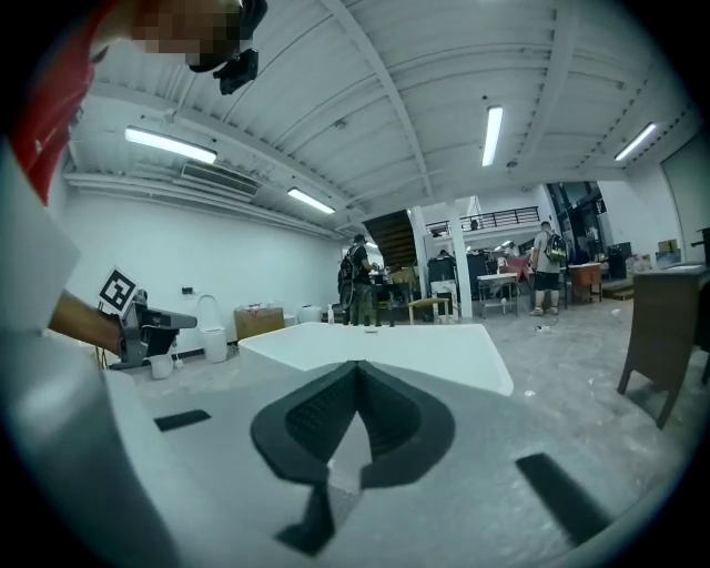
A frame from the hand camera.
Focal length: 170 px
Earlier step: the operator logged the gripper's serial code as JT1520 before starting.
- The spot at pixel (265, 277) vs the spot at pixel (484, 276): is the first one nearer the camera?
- nope
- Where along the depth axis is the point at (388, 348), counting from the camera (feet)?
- The point at (388, 348) sits about 2.6 ft away.
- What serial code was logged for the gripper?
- JT1520
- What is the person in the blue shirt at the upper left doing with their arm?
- The shirt is red, not blue.
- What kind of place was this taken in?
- A large indoor workshop-like space.
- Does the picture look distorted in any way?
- Yes, fisheye distortion with dark corners.
